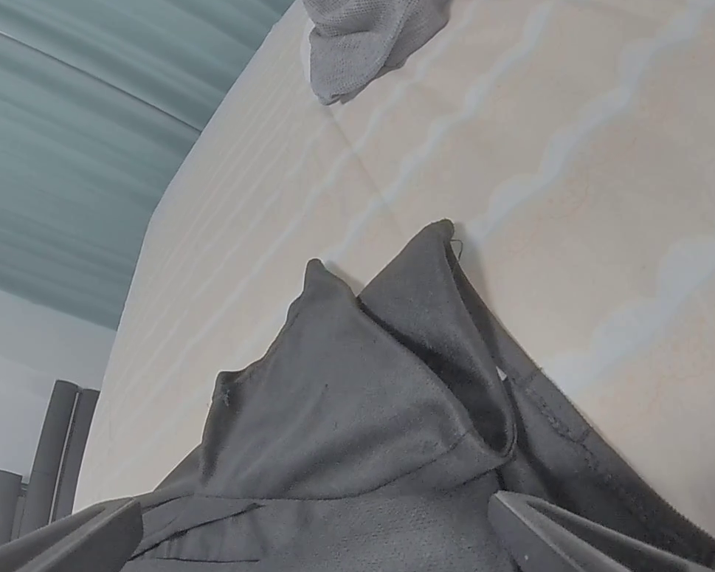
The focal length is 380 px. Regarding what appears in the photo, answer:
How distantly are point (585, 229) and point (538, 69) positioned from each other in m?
0.10

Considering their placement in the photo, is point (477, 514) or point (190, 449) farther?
point (190, 449)

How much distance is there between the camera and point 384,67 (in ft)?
1.00

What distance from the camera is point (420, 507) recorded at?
129 millimetres

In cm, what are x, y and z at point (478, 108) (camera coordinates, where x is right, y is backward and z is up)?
(6.9, -20.5, 9.9)

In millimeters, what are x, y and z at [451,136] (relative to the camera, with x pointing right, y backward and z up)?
(55, -213, 85)

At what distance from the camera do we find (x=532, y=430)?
0.12 m

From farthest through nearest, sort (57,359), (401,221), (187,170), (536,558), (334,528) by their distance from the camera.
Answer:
(57,359)
(187,170)
(401,221)
(334,528)
(536,558)

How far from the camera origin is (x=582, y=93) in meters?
0.16

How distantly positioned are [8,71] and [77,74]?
0.35m

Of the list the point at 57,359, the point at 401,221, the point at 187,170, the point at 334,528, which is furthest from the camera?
the point at 57,359

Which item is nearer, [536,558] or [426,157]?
[536,558]

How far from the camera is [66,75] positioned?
4.041ft

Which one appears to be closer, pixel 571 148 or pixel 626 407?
pixel 626 407

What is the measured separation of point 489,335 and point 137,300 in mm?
884

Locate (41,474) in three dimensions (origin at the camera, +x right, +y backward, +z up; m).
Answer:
(-1.657, -1.468, -0.990)

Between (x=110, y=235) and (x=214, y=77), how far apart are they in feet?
3.57

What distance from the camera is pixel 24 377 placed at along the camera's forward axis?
1.74 metres

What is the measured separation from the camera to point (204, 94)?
1438 millimetres

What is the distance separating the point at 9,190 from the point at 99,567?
2.38 m

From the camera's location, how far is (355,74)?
31.4 cm

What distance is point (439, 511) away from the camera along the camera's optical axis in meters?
0.12

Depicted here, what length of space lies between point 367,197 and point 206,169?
642 mm
